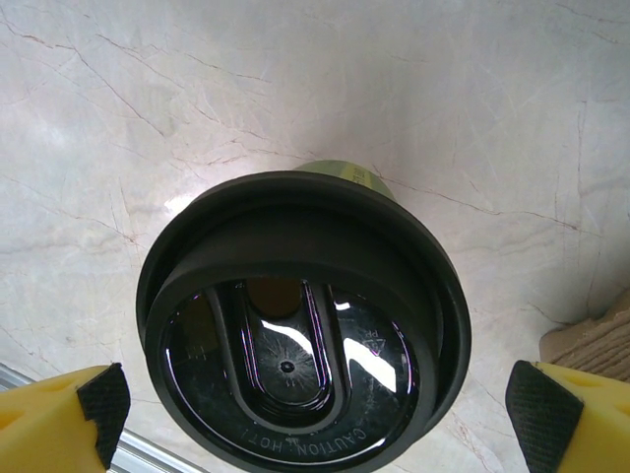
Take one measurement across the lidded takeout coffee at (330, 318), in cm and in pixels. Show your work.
Physical size ~ 7.9 cm
Edges: (146, 355), (462, 293)
Size in the image = sqrt((462 - 146)**2 + (355 - 293)**2) = 322 px
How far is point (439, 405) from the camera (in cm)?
10.0
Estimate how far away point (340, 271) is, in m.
0.077
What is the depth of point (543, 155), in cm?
17.6
